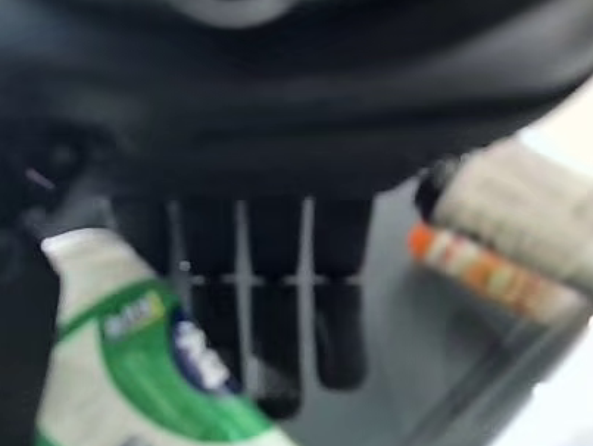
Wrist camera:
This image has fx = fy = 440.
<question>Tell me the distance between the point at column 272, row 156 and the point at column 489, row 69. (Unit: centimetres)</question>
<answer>3.2 cm.</answer>
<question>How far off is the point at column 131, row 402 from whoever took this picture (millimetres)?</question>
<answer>89 mm.</answer>
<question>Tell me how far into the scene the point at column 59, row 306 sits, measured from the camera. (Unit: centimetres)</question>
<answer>8.4 cm.</answer>
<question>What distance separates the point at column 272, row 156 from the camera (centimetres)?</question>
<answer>7.5 cm.</answer>
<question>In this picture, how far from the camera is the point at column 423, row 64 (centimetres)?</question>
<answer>5.8 cm.</answer>
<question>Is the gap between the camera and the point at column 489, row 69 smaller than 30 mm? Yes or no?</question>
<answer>No.</answer>
